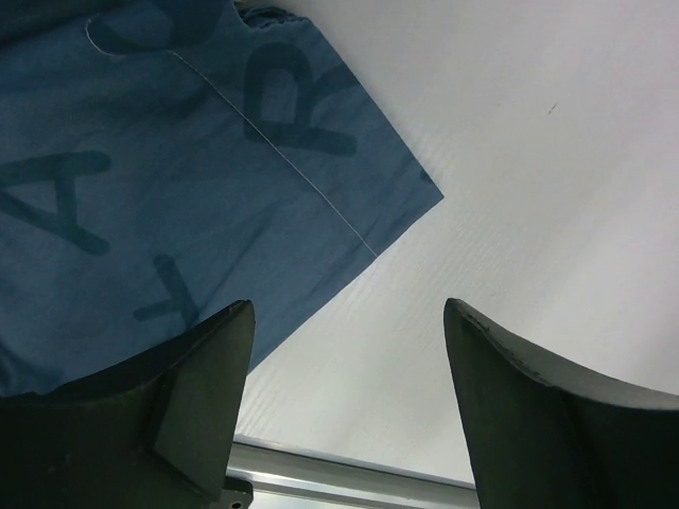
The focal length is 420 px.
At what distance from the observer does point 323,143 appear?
20.1cm

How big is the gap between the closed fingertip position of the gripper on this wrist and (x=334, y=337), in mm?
113

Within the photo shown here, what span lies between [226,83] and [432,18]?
9.8 centimetres

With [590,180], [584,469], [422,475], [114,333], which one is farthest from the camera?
[422,475]

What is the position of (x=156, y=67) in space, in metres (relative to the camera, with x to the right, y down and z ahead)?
(-0.078, -0.078, 0.171)

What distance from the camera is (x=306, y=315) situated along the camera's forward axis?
0.798 ft

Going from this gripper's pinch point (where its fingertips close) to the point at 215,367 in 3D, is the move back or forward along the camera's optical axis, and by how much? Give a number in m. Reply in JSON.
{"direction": "back", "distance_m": 0.042}

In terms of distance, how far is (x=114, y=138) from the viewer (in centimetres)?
17.9

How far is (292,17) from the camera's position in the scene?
0.174 meters

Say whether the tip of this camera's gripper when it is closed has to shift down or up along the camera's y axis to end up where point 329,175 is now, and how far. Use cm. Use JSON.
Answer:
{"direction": "up", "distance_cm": 5.9}

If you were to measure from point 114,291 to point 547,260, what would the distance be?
257 mm

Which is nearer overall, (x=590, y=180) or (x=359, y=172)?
(x=359, y=172)

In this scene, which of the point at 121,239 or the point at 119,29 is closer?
the point at 119,29

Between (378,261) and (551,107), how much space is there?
12.5 cm

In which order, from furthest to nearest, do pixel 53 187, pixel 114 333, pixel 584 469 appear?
pixel 114 333 > pixel 53 187 > pixel 584 469

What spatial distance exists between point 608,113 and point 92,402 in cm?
27.0

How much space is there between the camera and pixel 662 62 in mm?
223

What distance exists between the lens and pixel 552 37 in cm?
20.4

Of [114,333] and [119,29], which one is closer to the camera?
[119,29]

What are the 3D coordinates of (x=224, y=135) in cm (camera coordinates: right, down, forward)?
(-5.5, -5.5, 18.9)

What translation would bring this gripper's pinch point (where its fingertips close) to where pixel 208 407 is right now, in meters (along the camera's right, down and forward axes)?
(-0.035, 0.019, -0.048)

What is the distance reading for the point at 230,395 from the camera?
0.121 m

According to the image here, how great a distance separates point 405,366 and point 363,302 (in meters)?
0.065

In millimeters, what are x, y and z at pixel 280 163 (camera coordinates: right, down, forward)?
(-31, -44, 201)

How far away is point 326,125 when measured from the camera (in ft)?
0.649

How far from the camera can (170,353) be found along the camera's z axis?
9.4cm

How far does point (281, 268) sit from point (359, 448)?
16.9cm
